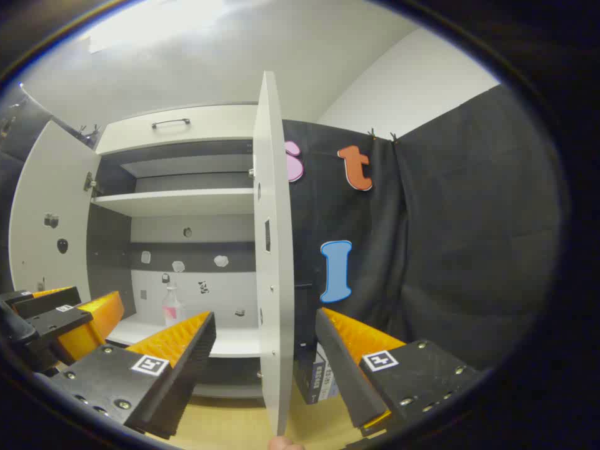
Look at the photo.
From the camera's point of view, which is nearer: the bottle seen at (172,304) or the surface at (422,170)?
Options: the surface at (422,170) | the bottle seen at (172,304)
the bottle seen at (172,304)
